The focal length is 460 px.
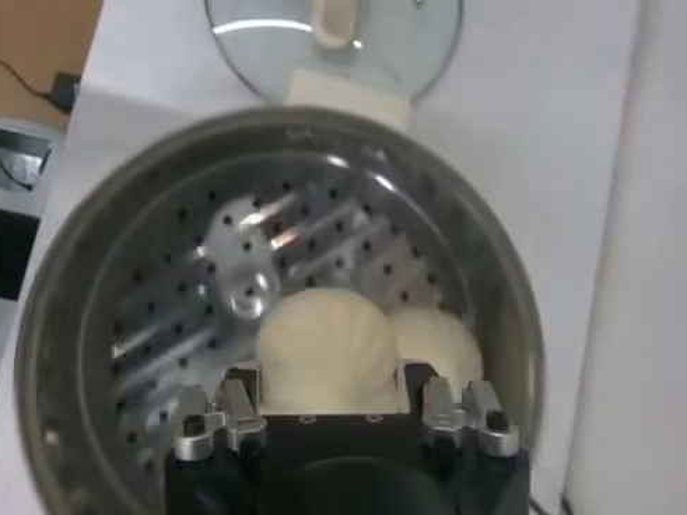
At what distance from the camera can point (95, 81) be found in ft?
1.544

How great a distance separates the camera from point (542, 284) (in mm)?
527

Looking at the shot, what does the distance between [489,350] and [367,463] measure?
204 mm

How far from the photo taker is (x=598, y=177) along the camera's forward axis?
0.553 metres

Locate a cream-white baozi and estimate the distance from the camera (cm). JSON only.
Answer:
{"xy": [326, 347], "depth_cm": 22.9}

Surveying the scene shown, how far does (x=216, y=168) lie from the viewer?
0.930 ft

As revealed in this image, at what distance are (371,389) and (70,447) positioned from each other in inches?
7.05

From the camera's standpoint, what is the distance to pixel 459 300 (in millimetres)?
330

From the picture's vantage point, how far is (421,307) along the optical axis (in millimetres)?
327

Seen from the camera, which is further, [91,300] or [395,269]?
[395,269]

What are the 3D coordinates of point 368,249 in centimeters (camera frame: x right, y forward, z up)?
(1.7, 32.1, 0.5)

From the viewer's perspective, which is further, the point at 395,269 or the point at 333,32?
the point at 333,32

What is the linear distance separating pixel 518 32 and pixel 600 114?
13.5cm

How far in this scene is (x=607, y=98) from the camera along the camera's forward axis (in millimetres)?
565

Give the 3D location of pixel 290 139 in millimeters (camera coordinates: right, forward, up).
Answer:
(-33, 279, 71)

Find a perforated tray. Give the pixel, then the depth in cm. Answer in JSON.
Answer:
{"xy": [207, 302], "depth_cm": 30.4}

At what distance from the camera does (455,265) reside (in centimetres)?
32.4

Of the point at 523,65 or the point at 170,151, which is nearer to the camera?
the point at 170,151

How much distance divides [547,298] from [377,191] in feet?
1.015
